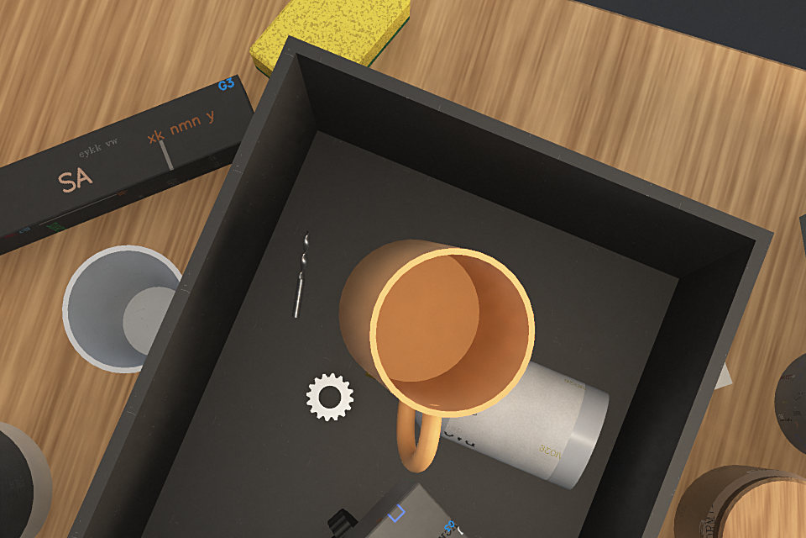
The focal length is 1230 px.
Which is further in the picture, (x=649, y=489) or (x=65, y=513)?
(x=65, y=513)

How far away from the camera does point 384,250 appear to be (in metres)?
0.671

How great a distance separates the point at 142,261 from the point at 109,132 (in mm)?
91

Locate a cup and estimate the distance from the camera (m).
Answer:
(118, 306), 0.754 m

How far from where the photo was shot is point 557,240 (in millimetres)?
774

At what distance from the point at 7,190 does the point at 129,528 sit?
0.214 m

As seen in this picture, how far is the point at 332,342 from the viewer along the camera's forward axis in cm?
76.6

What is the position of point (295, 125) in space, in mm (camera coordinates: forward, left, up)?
(700, 61, 81)

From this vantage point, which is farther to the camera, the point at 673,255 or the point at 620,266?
the point at 620,266

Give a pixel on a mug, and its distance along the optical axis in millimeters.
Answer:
(436, 334), 695 millimeters

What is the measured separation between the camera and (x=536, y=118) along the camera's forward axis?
787 mm

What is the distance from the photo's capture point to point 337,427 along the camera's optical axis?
0.760 m

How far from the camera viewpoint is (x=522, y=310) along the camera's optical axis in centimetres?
61.5

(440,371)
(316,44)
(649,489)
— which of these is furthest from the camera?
(316,44)

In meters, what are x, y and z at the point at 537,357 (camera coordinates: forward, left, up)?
(0.765, -0.084, -0.055)

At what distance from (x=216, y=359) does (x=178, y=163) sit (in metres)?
0.122

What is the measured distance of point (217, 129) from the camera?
74.2 centimetres

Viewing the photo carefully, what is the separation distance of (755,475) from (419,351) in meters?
0.197

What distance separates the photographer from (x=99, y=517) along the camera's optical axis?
0.606 meters
